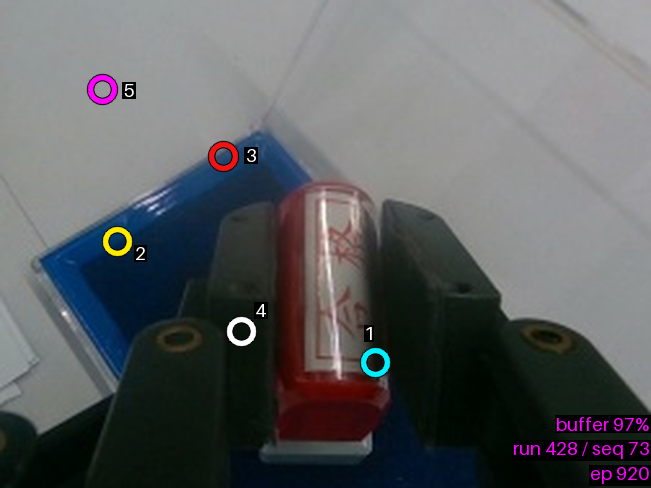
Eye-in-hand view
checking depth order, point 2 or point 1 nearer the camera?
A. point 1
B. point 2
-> A.
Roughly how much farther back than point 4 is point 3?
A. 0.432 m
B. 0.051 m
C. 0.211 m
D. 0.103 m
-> D.
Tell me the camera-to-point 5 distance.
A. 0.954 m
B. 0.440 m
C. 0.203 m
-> C.
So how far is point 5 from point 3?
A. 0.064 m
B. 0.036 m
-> A.
